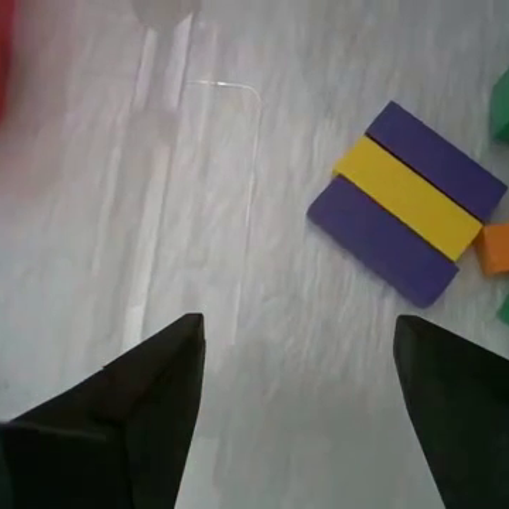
Along the camera axes (x right, y down, z forward), how far is the purple bar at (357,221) from the camera in each direction? Give signed values in inches.
[2.2, -0.7, 9.0]
